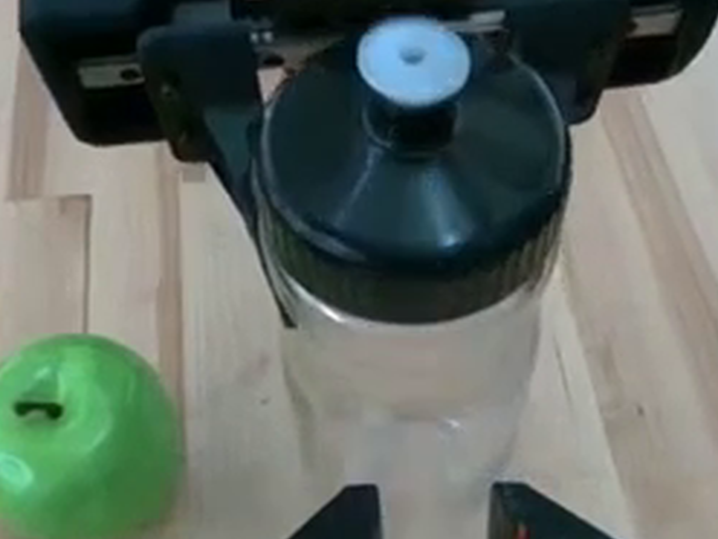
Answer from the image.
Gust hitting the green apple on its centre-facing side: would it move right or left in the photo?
Left

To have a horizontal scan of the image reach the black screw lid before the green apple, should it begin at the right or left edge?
Right

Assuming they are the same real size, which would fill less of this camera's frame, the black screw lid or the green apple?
The green apple

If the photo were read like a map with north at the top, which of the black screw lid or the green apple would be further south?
The green apple

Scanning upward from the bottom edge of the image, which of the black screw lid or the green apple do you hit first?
The green apple

